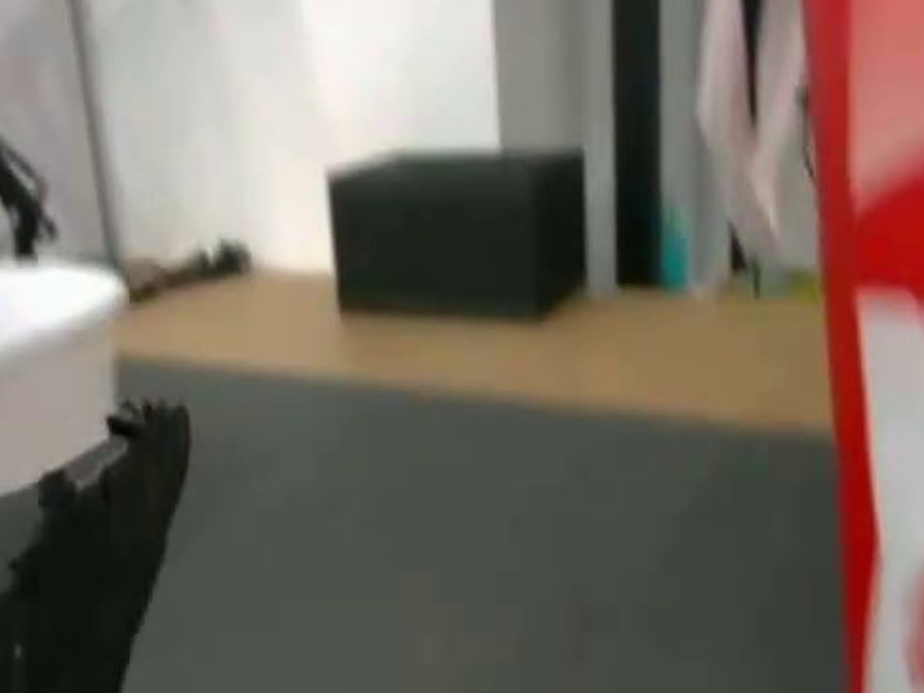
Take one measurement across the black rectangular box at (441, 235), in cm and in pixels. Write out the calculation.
Physical size ≈ 22.2 cm
Edges: (334, 235), (583, 235)
Size in the image = 583 − 334 = 249 px
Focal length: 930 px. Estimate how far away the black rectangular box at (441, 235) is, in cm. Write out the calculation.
Distance = focal length × physical size / size in the image = 930 × 22.2 / 249 = 82.9 cm
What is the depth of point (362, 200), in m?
0.81
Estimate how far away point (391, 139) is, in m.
0.94
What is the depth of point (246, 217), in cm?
104.7
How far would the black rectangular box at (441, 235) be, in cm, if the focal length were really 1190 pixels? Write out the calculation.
Distance = focal length × physical size / size in the image = 1190 × 22.2 / 249 = 106.1 cm
